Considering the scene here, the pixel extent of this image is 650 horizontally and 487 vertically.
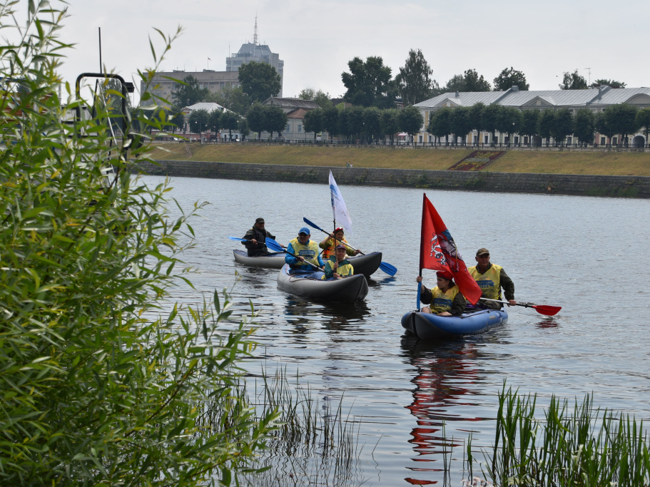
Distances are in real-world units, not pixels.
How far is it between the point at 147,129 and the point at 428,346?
951 centimetres

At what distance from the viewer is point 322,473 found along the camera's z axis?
24.3 feet

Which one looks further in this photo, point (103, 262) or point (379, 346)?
point (379, 346)

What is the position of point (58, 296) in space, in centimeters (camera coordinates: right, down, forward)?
(-150, 30, 442)

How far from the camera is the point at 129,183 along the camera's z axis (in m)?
4.73

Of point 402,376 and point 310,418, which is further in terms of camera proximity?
point 402,376

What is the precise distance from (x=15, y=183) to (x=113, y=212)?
1.81 feet

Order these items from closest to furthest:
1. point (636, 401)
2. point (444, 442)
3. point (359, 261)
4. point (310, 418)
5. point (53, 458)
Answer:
point (53, 458) → point (444, 442) → point (310, 418) → point (636, 401) → point (359, 261)

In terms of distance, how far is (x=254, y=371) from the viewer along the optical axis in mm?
10920

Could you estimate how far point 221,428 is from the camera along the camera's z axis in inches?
239

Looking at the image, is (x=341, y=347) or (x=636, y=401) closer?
(x=636, y=401)

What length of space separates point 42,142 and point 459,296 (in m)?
10.6

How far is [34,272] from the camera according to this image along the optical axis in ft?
13.2

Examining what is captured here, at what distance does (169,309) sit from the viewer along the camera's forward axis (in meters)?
15.1

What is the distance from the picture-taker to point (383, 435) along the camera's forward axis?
339 inches

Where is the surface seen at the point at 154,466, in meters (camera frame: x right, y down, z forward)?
(-1.05, 1.37, 4.81)

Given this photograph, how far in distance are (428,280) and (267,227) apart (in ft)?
58.8

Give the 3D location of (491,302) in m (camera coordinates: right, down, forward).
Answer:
(3.27, 1.16, 15.23)

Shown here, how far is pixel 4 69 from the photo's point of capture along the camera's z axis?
477cm

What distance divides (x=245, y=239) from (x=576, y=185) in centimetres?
5512

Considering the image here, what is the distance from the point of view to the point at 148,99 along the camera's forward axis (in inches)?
185

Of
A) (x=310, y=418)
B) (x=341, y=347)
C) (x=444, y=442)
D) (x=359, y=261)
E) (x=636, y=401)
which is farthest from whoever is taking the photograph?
(x=359, y=261)

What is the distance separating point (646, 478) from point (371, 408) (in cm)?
361
